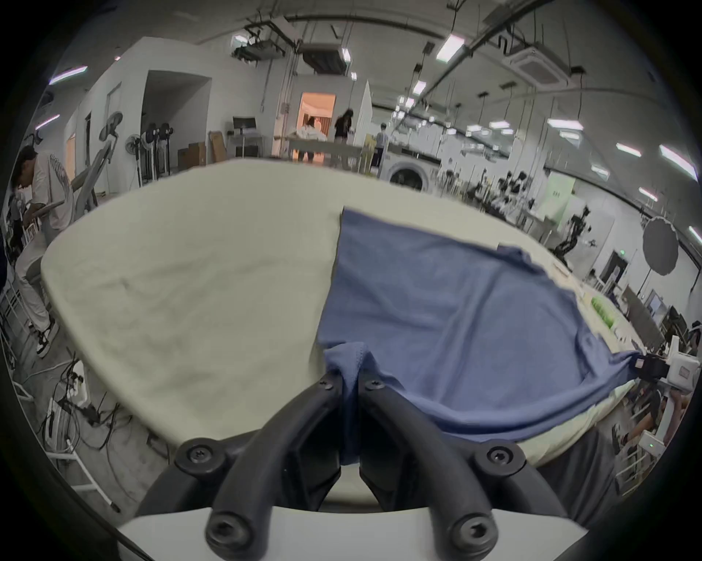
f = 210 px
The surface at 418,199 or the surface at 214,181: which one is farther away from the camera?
My answer is the surface at 418,199.

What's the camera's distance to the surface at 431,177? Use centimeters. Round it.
190 cm, roughly.

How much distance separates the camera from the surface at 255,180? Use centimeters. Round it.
Approximately 60 cm.

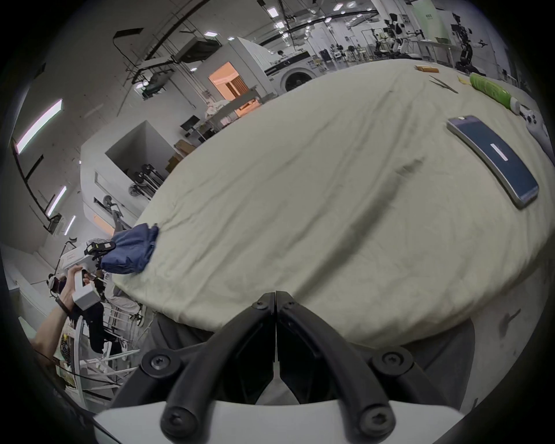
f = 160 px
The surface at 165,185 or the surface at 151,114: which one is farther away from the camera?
My answer is the surface at 151,114.

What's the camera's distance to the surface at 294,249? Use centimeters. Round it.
16 cm, roughly.

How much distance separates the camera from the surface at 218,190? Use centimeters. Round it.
Approximately 33 cm.

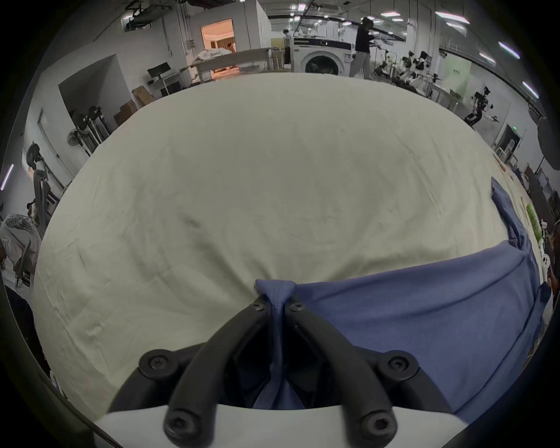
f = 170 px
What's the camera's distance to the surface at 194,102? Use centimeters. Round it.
36 cm, roughly.

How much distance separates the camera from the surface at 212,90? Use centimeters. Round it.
Approximately 40 cm.

